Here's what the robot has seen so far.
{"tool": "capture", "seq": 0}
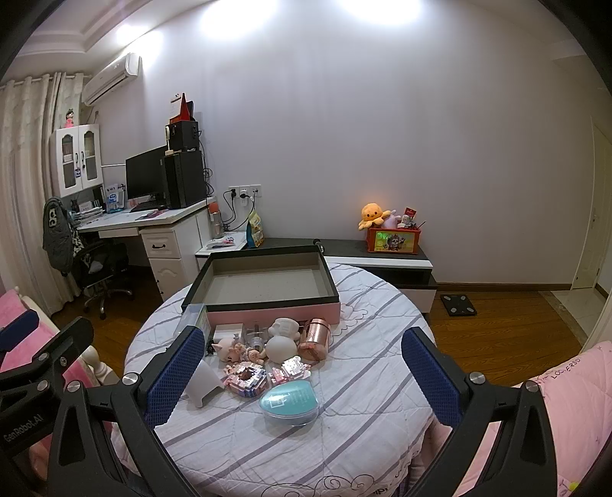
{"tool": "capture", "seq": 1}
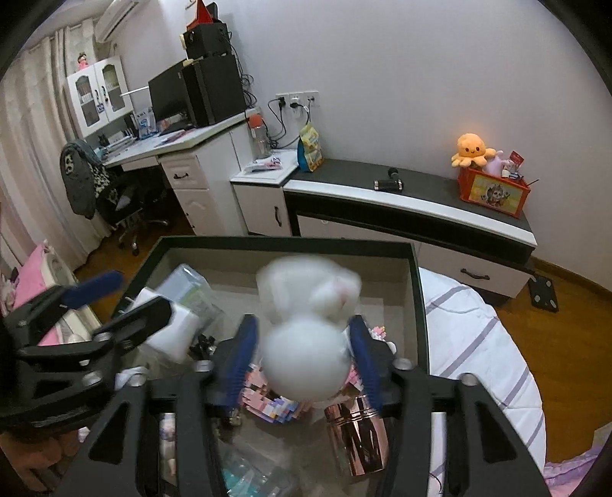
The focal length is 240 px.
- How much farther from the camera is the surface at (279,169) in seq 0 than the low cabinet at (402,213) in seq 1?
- 0.64 m
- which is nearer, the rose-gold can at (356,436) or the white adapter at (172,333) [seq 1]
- the rose-gold can
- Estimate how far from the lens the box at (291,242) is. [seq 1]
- 0.22 m
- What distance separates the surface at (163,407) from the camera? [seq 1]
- 0.06 m
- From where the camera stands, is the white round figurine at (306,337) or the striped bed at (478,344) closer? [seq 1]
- the white round figurine
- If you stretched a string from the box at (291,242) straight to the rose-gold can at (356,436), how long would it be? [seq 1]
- 0.17 m
